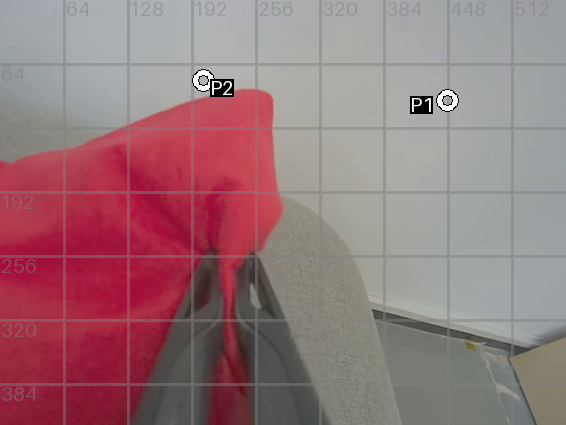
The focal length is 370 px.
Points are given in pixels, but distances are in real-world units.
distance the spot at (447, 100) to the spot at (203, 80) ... 250mm
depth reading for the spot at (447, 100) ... 410mm
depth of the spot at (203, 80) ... 369mm
